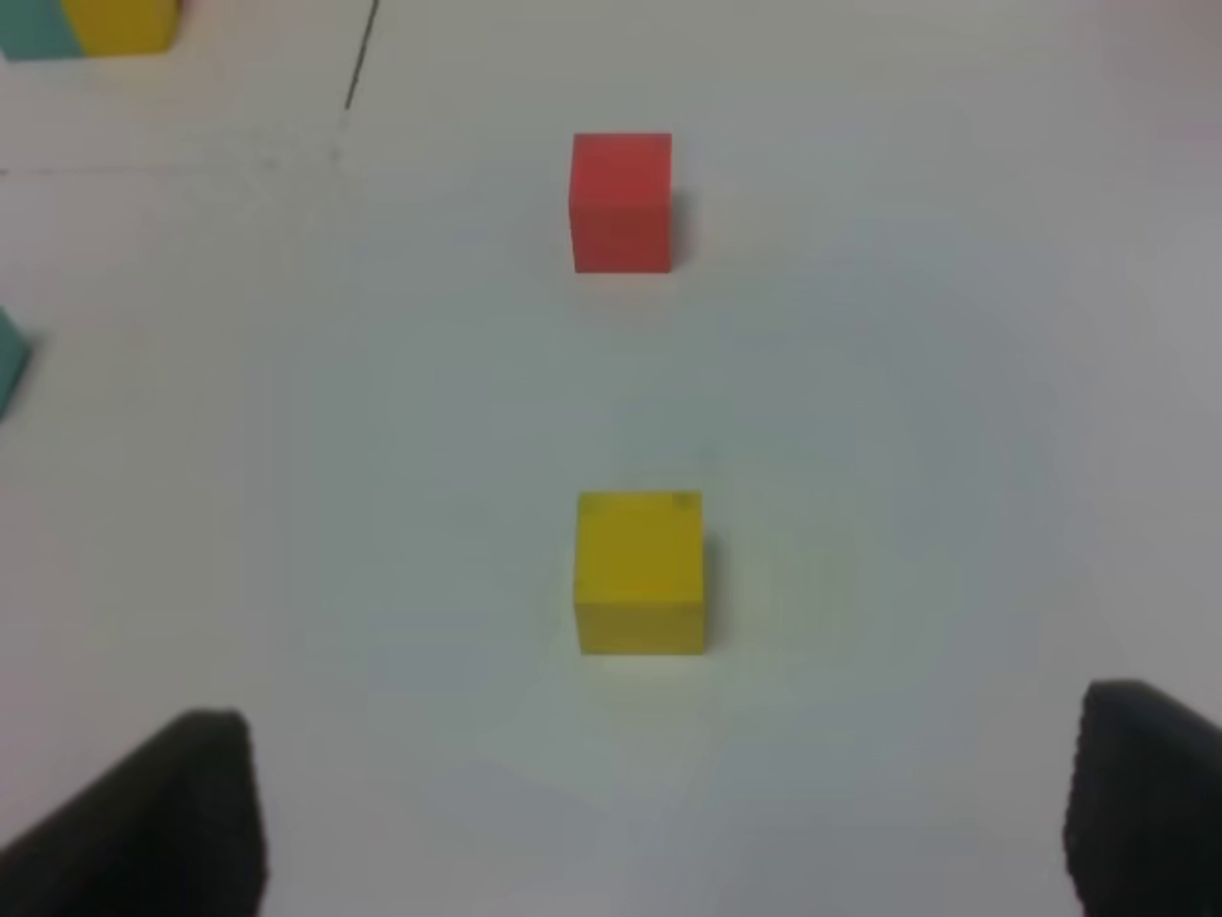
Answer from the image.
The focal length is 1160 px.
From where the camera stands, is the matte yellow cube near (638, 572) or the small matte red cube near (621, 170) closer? The matte yellow cube
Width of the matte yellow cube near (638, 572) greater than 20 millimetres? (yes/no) Yes
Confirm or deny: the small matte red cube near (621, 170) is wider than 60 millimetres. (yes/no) No
